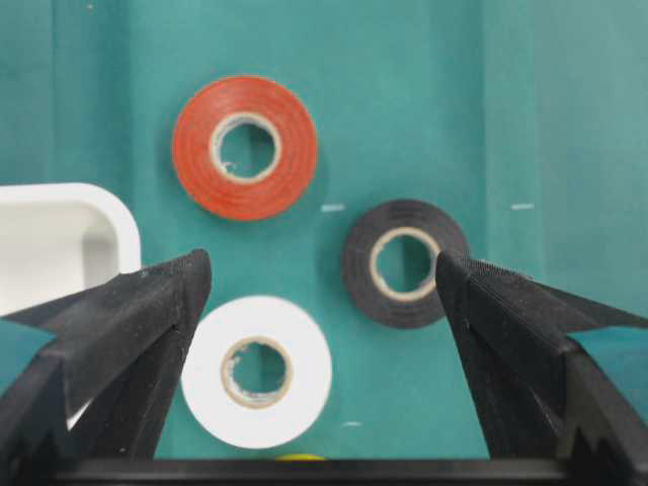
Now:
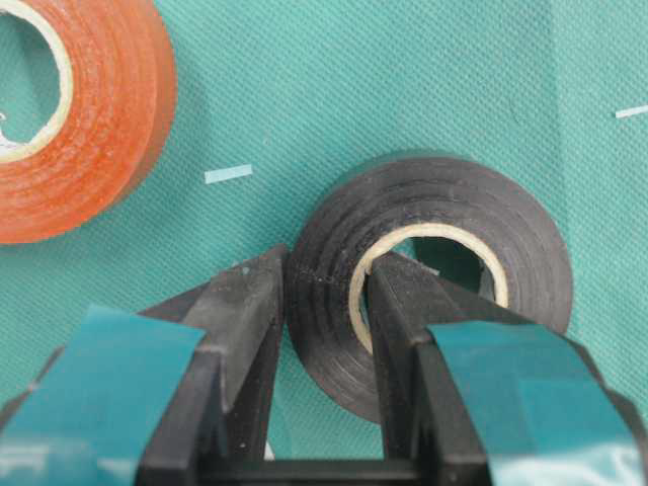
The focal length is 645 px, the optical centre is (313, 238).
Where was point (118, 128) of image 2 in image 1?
[295, 177]
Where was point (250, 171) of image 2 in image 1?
[343, 208]
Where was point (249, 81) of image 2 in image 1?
[349, 168]
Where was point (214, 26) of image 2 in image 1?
[337, 142]
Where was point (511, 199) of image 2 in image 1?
[460, 225]
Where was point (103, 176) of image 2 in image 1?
[285, 196]
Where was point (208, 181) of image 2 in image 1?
[323, 210]
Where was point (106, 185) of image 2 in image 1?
[285, 200]
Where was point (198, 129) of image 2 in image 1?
[323, 186]
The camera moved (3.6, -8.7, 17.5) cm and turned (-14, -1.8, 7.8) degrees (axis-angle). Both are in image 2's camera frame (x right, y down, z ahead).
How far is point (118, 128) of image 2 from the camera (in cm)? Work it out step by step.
Match in image 1: (295, 177)
Lens distortion: small
Without the rotation = (295, 177) rotated by (14, 1.8, -7.8) degrees = (295, 13)
Disparity in x = 295 - 118 = 177 px
Pixels from centre = 295 - 313 = -18 px
Depth = (focal length * move right - pixels from centre * move ahead) / disparity = (645 * 3.6 - (-18) * 17.5) / 177 = (2322 - (-315)) / 177 = 2637 / 177 = 14.9 cm
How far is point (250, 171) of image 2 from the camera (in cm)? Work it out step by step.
Match in image 1: (343, 208)
Lens distortion: small
Without the rotation = (343, 208) rotated by (14, 1.8, -7.8) degrees = (349, 40)
Disparity in y = 40 - 171 = -131 px
Pixels from centre = 40 - 238 = -198 px
Depth = (focal length * move down - pixels from centre * move ahead) / disparity = (645 * (-8.7) - (-198) * 17.5) / (-131) = (-5611.5 - (-3465)) / (-131) = -2146.5 / (-131) = 16.4 cm
